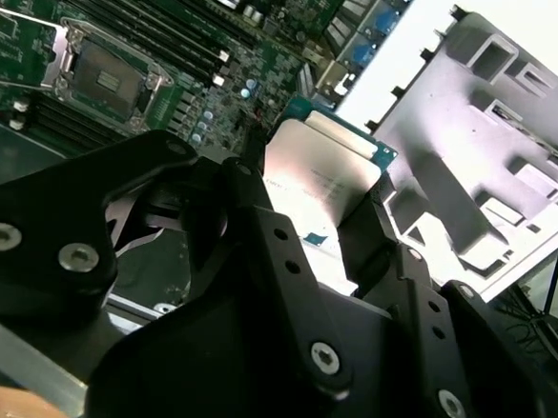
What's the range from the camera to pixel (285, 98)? Approximately 340 mm
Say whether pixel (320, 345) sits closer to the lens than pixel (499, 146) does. Yes
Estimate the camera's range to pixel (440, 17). Approximately 173 mm
